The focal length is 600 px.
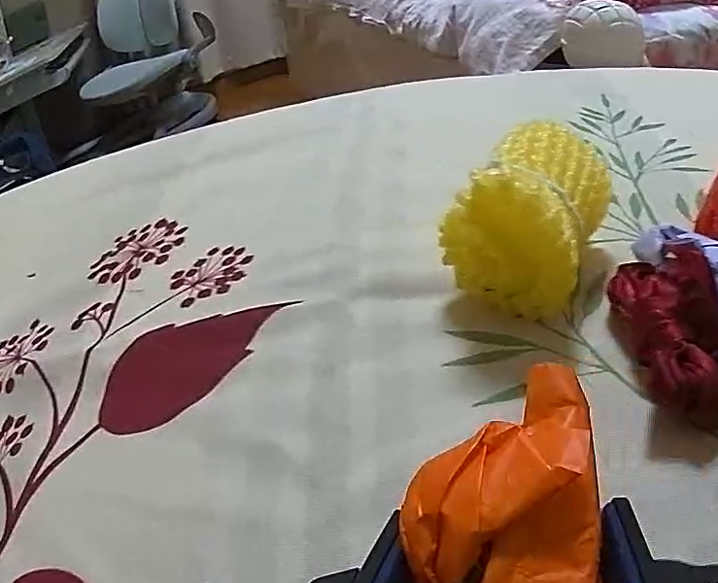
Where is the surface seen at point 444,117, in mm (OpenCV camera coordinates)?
(48, -108, 354)

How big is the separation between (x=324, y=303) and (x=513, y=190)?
0.088 meters

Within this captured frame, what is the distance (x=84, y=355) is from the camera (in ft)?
0.786

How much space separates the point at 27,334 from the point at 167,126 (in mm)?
2215

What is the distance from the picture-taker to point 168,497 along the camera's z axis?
0.562 feet

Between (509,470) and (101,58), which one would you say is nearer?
(509,470)

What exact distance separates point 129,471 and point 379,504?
0.289ft

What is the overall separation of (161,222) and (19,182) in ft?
5.434

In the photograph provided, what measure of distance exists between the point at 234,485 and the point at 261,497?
0.011 m

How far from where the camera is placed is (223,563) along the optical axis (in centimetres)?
14.9

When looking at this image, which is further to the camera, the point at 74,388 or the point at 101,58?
the point at 101,58

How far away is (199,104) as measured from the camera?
7.862 ft

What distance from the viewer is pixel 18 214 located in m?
0.408

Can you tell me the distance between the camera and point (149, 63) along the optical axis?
7.077ft

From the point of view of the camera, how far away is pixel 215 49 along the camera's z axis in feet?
8.849

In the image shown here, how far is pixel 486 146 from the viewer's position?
1.022 ft

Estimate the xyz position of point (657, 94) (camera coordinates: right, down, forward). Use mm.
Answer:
(189, -138, 348)

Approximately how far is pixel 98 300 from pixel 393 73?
91.4 centimetres

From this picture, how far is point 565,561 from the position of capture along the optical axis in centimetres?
8.8

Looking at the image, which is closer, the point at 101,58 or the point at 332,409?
the point at 332,409

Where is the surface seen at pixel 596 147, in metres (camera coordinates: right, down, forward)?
(0.122, -0.080, 0.294)

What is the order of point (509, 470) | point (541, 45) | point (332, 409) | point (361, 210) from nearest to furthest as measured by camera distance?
point (509, 470) → point (332, 409) → point (361, 210) → point (541, 45)

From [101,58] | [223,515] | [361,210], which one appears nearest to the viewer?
[223,515]
